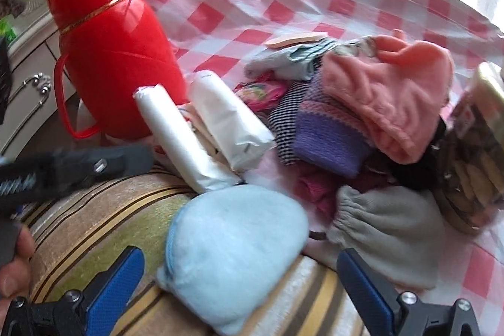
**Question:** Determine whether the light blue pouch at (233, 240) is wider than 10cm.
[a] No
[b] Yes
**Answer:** [a] No

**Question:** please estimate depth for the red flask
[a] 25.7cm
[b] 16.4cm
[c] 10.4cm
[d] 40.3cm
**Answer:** [b] 16.4cm

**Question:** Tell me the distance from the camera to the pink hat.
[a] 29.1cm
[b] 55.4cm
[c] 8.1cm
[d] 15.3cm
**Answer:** [d] 15.3cm

